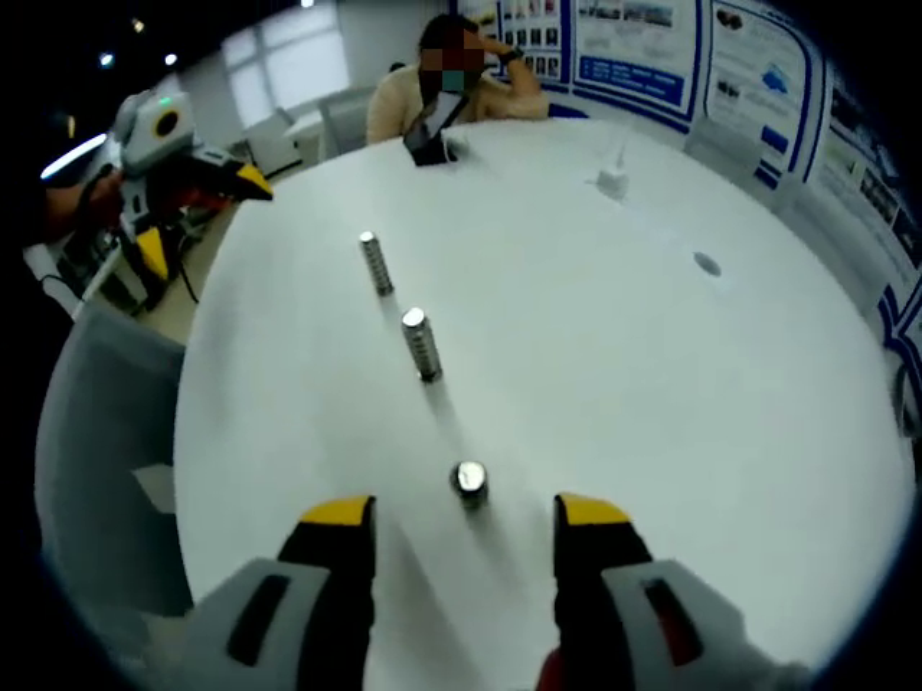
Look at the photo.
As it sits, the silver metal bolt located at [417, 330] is 57 millimeters tall.
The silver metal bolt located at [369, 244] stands 57 millimeters high.
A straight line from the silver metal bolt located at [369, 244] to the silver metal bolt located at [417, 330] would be 98 millimeters long.
